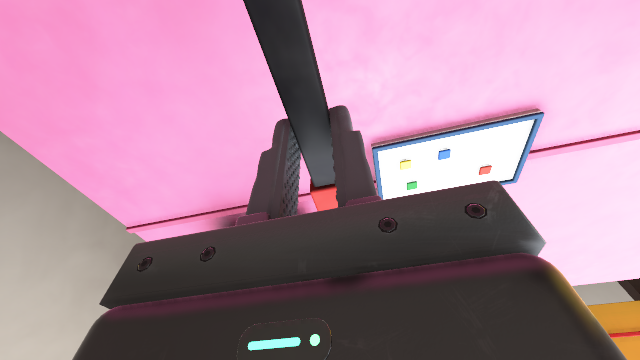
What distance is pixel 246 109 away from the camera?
35.2 centimetres

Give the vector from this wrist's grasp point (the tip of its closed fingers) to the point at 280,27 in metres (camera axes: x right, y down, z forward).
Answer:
(-0.013, -0.032, -0.047)

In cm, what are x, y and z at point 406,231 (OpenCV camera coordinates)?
(2.1, 1.2, 6.0)

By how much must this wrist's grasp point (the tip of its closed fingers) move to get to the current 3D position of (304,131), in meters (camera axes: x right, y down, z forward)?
(-0.005, 0.005, -0.012)

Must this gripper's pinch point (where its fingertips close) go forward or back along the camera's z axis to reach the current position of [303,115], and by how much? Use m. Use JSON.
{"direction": "back", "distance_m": 0.019}

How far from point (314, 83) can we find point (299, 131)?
0.028 meters

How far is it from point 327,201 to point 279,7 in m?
0.114

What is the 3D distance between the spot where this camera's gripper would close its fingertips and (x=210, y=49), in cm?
23.1

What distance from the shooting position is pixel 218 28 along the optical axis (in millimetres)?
284

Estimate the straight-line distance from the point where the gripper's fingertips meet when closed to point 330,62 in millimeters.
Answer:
197

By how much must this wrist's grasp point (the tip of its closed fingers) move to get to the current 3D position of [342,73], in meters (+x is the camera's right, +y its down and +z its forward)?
(0.032, -0.104, 0.169)

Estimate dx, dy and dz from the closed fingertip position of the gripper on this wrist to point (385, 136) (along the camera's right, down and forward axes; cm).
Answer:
(10.5, -3.5, 23.6)

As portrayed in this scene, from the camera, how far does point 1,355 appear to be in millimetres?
1037

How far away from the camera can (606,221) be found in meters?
0.548

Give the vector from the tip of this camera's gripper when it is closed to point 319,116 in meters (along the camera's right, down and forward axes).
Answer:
(0.003, -0.002, -0.018)

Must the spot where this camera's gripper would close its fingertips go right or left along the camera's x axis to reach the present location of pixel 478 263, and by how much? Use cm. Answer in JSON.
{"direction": "right", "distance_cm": 3.6}

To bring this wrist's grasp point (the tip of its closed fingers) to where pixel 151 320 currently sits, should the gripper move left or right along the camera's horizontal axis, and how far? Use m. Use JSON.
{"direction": "left", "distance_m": 0.037}

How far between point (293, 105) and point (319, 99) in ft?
0.045

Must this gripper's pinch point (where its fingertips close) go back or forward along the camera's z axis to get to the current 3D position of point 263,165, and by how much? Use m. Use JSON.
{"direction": "back", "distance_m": 0.034}

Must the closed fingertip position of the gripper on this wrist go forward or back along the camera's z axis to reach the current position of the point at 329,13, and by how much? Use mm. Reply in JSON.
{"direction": "forward", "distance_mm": 124}
